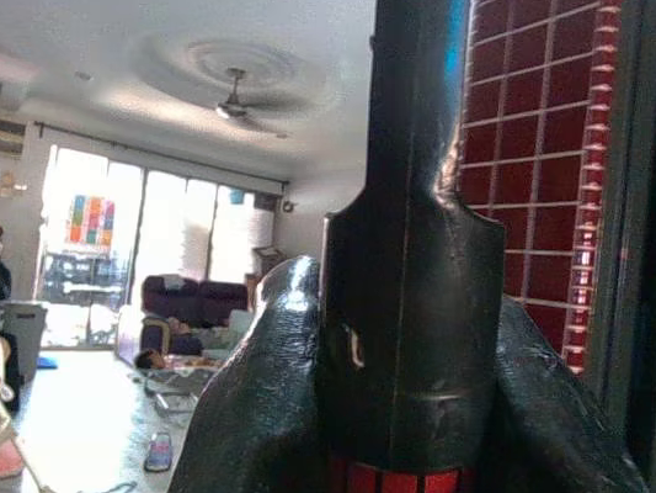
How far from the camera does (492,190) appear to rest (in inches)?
21.66

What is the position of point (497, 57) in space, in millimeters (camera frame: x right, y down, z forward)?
(199, -222, 581)

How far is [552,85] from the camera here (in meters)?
0.523

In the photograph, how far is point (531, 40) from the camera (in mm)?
554

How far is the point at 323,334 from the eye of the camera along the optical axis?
2.43 inches

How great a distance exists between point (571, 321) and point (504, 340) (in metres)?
0.471

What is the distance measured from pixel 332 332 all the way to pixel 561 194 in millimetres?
500

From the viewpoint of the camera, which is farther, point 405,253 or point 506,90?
point 506,90

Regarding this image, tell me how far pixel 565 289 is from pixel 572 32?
27.1cm

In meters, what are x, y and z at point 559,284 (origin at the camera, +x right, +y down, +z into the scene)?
(0.231, 0.037, 0.487)

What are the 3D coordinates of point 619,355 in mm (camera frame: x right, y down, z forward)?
(288, 107, 476)

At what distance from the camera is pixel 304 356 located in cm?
6.4

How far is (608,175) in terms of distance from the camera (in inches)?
18.68

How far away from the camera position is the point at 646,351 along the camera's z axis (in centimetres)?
47.8

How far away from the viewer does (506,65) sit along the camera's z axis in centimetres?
57.1

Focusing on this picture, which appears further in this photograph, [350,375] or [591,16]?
[591,16]

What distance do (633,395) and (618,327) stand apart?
0.073 metres

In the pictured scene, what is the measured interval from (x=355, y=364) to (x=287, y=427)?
10 mm

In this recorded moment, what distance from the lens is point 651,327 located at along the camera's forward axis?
0.476 m

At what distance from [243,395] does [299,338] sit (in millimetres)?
12

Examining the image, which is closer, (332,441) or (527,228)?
(332,441)
